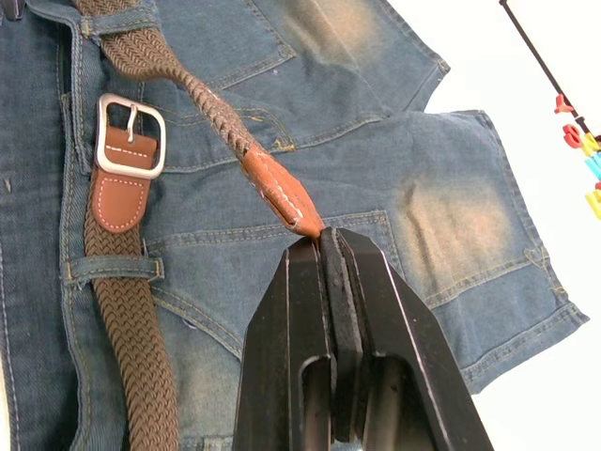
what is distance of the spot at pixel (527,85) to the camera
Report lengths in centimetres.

59.1

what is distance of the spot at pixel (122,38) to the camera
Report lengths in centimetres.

22.1

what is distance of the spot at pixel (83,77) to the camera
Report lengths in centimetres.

22.0

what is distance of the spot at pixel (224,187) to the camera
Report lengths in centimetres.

27.4

